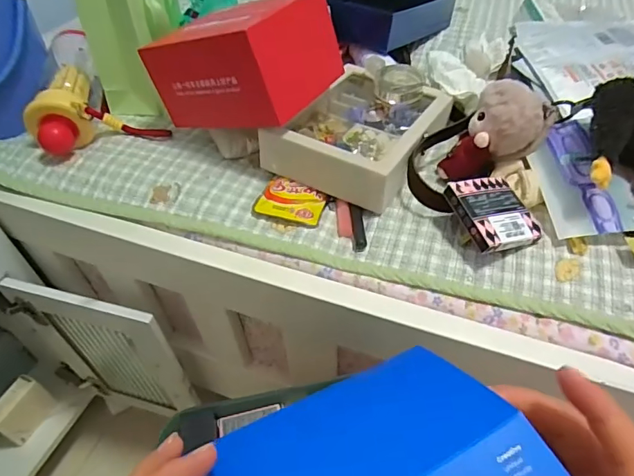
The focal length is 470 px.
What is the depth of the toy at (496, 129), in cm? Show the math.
Edges: (516, 79), (455, 181)
Actual span ≈ 12.2 cm
Apparent span = √((516 − 455)² + (181 − 79)²) = 119 px
Distance from the camera = focal length × actual span / apparent span = 470 × 12.2 / 119 = 48.2 cm
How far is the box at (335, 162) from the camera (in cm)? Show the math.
Edges: (258, 130), (401, 187)
Actual span ≈ 17.8 cm
Apparent span = √((401 − 258)² + (187 − 130)²) = 154 px
Distance from the camera = focal length × actual span / apparent span = 470 × 17.8 / 154 = 54.3 cm
